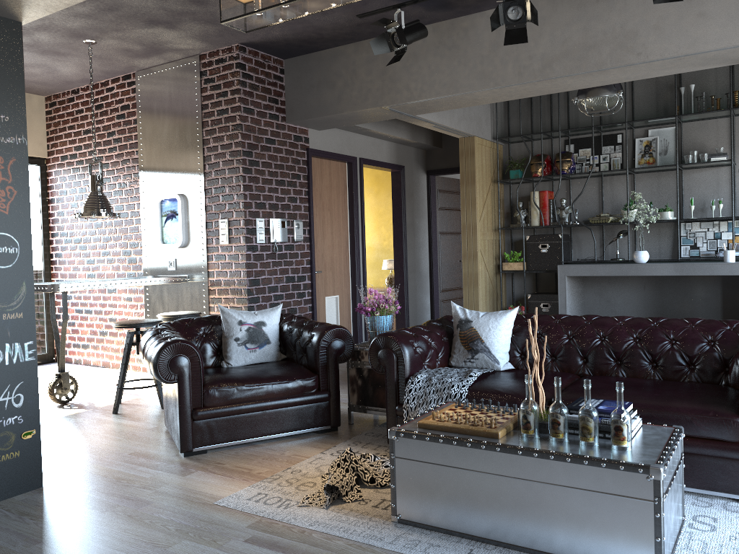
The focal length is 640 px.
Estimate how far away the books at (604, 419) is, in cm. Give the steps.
Edges: (569, 420), (637, 413)
True size: about 32.4 cm
Apparent size = sqrt((637 - 569)^2 + (420 - 413)^2) = 68 px
Depth = focal length * true size / apparent size = 640 * 32.4 / 68 = 304.9 cm
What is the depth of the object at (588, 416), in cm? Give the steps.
Edges: (588, 378), (588, 445)
True size: about 29.3 cm
Apparent size = 445 - 378 = 67 px
Depth = focal length * true size / apparent size = 640 * 29.3 / 67 = 279.9 cm
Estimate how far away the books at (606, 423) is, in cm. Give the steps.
Edges: (568, 424), (642, 424)
True size: about 35.0 cm
Apparent size = 642 - 568 = 74 px
Depth = focal length * true size / apparent size = 640 * 35.0 / 74 = 302.7 cm
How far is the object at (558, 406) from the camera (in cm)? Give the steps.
Edges: (558, 376), (558, 441)
True size: about 29.2 cm
Apparent size = 441 - 376 = 65 px
Depth = focal length * true size / apparent size = 640 * 29.2 / 65 = 287.5 cm
